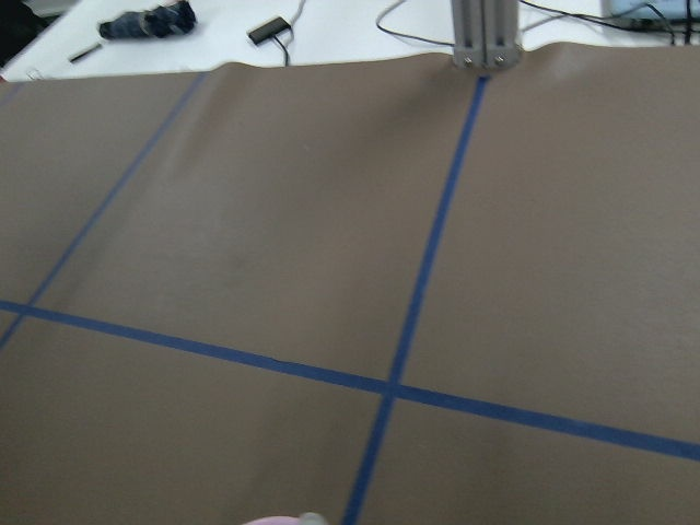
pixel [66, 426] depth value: 426 millimetres.
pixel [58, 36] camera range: 1243 millimetres.
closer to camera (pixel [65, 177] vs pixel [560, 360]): Pixel [560, 360].
